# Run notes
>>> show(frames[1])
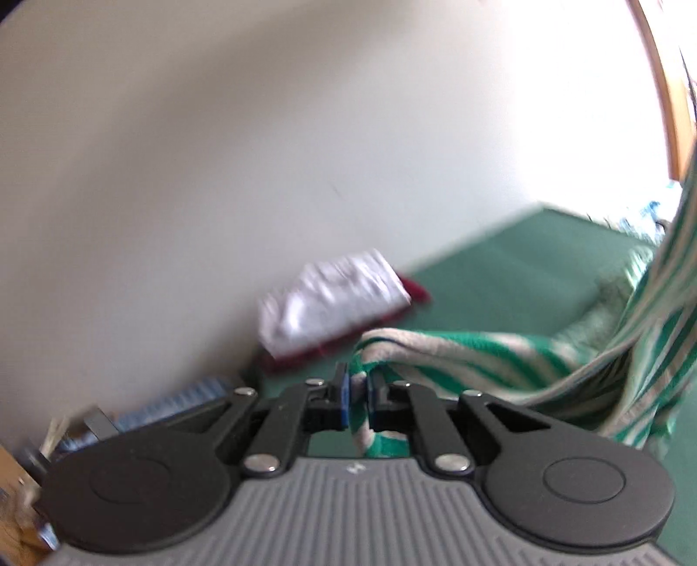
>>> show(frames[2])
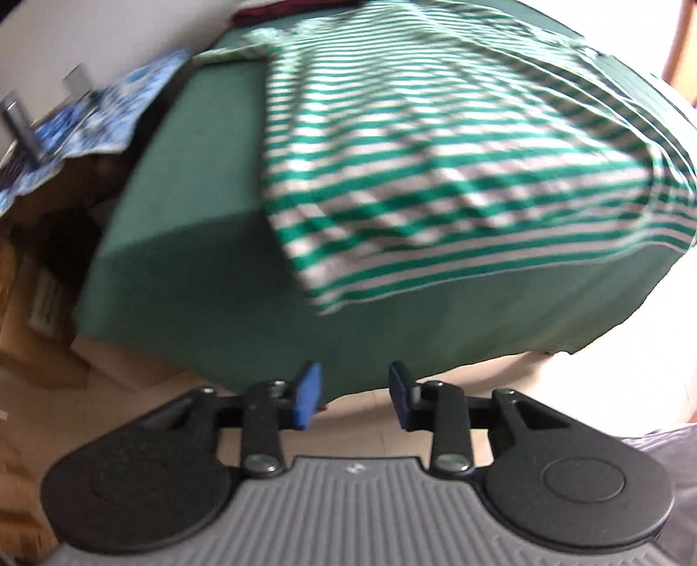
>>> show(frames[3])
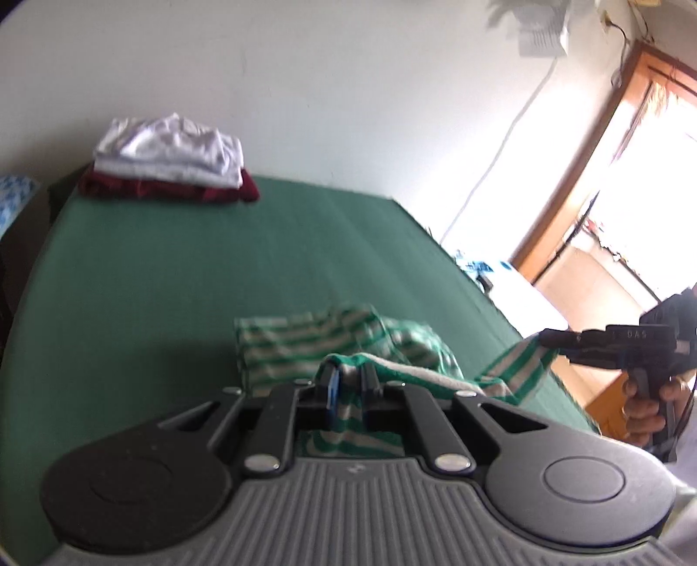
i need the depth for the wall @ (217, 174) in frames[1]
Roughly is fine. 56 centimetres
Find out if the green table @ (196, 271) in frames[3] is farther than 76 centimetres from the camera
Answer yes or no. No
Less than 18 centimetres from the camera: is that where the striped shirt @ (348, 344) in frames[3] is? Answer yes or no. No
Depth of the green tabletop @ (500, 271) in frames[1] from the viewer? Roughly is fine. 58 centimetres
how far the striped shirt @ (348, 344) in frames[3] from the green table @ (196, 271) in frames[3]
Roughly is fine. 22 centimetres
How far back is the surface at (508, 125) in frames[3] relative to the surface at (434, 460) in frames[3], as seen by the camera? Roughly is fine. 83 centimetres
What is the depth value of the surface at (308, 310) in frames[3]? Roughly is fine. 41 centimetres
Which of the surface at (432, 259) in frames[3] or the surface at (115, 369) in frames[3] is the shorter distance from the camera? The surface at (115, 369) in frames[3]
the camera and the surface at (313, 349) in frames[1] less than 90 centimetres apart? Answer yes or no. Yes
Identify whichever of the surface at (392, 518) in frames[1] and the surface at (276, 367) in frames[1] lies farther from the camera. The surface at (276, 367) in frames[1]
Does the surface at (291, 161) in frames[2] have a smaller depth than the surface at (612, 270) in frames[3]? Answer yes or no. Yes
